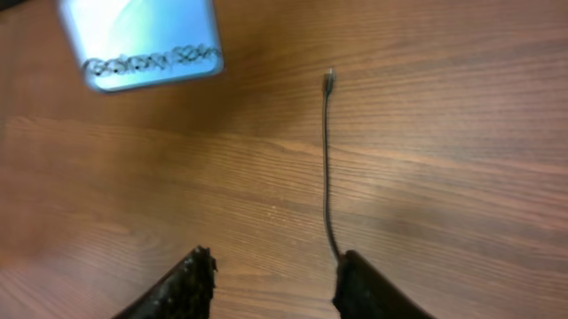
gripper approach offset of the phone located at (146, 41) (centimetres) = 9
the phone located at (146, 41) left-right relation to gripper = left
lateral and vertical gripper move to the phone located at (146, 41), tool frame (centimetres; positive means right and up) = -7, 6
